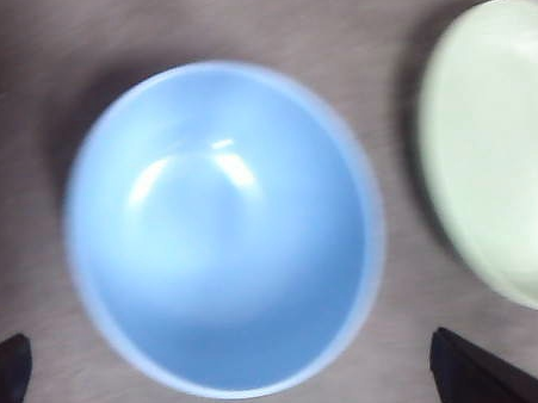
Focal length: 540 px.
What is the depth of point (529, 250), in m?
0.346
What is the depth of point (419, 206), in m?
0.326
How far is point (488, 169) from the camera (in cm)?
34.2
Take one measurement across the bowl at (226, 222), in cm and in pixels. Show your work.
Physical span: about 13.7 cm
Edge pixels: (223, 62), (223, 397)
Span in the image = 397 - 62 = 335 px
